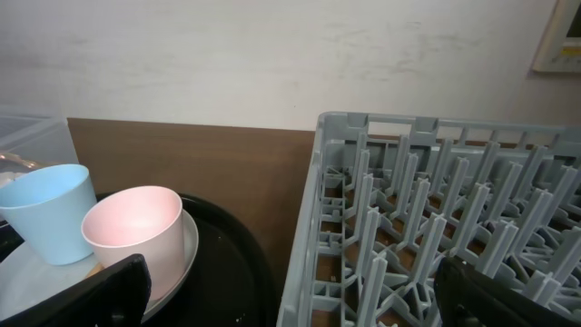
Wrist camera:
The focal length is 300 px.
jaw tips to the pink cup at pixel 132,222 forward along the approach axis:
0.155 meters.
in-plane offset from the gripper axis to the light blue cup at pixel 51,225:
0.216 meters left, 0.091 meters down.
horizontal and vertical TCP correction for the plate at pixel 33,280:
0.251 meters left, 0.152 meters down.
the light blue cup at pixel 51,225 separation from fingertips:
0.275 meters.
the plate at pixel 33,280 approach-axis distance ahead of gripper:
0.139 meters.
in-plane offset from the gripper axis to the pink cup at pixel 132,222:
0.148 meters left, 0.095 meters down.
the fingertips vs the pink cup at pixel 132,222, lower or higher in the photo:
Lower.
